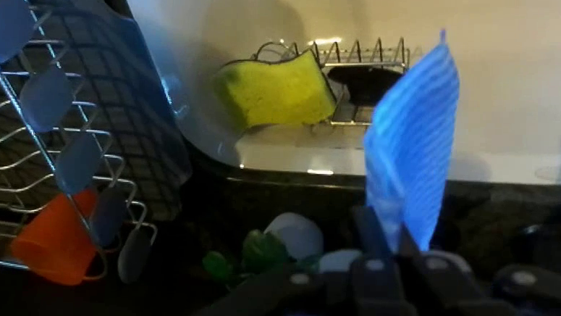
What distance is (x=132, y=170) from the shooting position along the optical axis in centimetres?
55.7

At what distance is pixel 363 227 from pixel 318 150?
404 mm

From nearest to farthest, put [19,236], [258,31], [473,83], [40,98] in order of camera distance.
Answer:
[40,98], [19,236], [473,83], [258,31]

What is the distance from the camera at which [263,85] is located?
21.27 inches

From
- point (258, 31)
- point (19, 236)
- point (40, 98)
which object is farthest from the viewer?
point (258, 31)

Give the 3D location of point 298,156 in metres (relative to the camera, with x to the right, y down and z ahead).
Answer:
(0.019, -0.002, 0.558)

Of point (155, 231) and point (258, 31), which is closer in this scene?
point (155, 231)

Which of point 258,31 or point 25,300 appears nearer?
point 25,300

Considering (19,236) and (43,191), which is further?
(43,191)

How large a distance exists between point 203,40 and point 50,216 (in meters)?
0.236

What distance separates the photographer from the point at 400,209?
160 mm

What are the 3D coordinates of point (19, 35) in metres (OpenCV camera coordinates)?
(-0.184, -0.086, 0.379)

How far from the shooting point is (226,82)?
1.829ft

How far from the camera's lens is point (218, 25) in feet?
1.923

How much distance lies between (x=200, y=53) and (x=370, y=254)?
0.446 m

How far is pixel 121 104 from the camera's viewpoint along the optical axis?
50.6 cm

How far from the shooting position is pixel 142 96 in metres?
0.496

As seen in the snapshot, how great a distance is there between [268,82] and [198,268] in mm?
220

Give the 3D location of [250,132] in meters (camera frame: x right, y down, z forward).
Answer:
(-0.033, -0.027, 0.587)

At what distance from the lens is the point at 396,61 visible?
51.8 centimetres

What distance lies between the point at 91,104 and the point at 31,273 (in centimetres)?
24.4

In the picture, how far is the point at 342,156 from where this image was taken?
543mm

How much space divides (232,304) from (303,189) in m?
0.433
